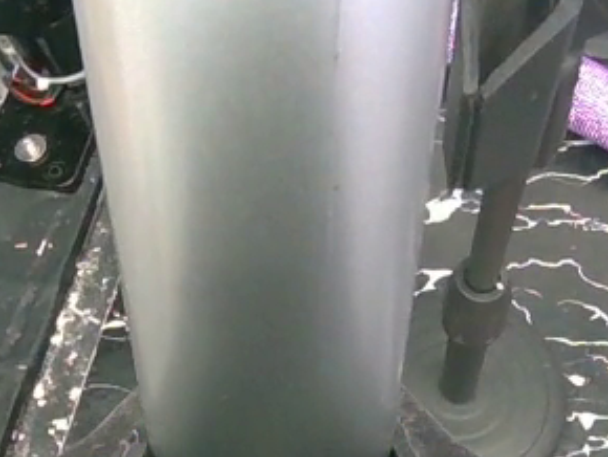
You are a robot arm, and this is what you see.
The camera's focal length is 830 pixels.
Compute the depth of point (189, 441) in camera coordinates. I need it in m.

About 0.097m

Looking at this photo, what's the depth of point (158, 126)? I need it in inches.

About 2.9in

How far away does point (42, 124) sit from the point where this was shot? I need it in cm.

About 52.9cm

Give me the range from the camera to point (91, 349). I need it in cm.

About 45.8cm

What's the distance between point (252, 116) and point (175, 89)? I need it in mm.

About 7mm

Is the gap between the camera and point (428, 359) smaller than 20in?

Yes

